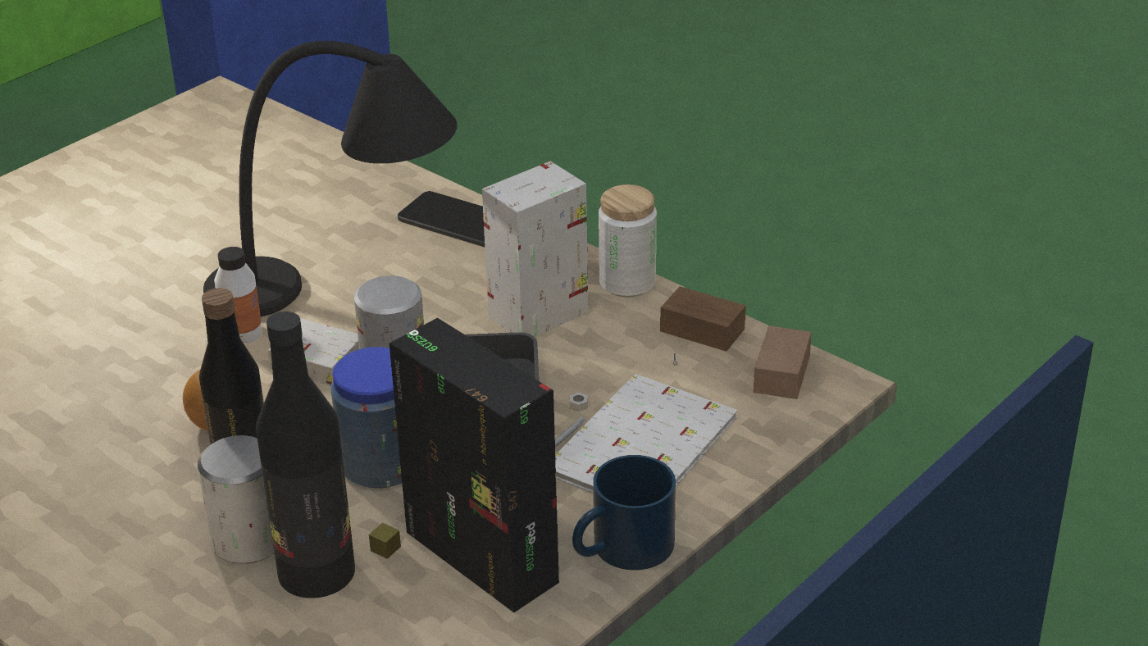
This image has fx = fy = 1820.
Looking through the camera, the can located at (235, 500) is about 1.75 m away.
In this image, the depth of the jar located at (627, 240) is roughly 2.13 m.
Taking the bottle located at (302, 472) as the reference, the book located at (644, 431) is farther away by 0.28 m.
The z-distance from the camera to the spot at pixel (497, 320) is 2.13 m.
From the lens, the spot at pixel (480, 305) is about 2.17 m away.
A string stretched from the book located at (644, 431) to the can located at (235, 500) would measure 0.45 m.
